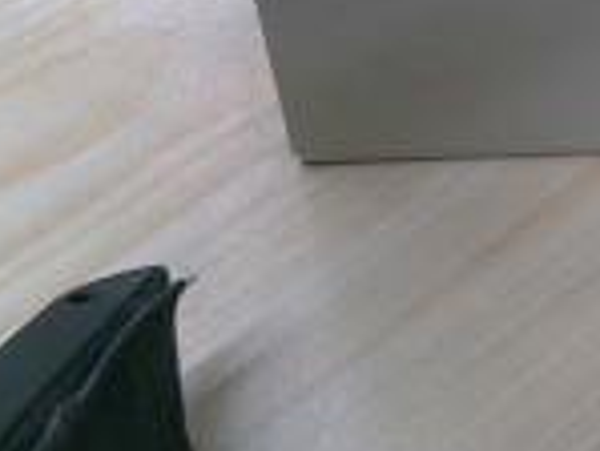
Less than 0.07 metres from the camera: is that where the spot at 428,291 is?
no

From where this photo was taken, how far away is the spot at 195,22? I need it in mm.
142 millimetres

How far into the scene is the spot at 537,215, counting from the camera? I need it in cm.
11.6 centimetres

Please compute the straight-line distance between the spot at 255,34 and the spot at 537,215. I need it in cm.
5.3 centimetres

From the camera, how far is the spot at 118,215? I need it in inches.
4.9 inches

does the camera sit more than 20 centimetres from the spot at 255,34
no

